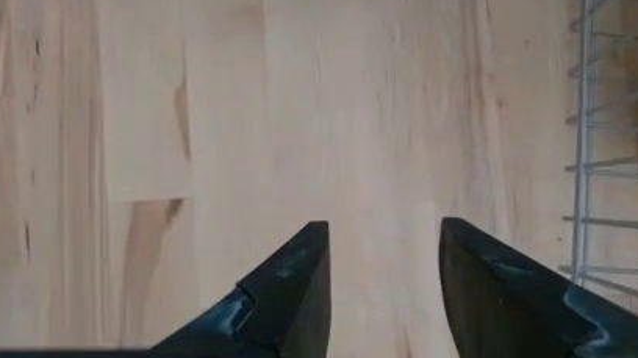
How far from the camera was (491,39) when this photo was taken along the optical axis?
295 millimetres

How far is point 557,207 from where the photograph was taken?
29.5 centimetres

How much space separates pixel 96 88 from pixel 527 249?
0.839 feet

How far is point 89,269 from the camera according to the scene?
26.3cm

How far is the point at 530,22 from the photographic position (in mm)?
298

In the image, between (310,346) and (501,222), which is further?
(501,222)

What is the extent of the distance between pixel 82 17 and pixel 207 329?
0.26 meters

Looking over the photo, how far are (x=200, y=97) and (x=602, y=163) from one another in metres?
0.24

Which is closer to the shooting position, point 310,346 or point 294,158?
point 310,346

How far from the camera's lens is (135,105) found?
0.885ft

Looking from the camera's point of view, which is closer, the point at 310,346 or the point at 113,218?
the point at 310,346

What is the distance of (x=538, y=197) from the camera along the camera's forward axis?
0.29 m

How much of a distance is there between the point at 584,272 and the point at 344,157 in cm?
15.8

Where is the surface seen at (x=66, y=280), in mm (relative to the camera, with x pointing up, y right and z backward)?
(-51, -128, -261)

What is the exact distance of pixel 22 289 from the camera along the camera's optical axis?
259 mm

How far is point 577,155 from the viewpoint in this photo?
297 mm

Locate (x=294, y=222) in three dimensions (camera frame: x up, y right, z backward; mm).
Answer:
(-23, -13, -277)

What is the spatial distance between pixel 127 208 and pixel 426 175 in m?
0.16

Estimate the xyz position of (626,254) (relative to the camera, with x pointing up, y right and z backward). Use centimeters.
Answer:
(-4.5, 18.5, -29.8)

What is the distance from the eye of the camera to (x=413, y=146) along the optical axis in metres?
0.29

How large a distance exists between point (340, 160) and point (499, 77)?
4.25 inches
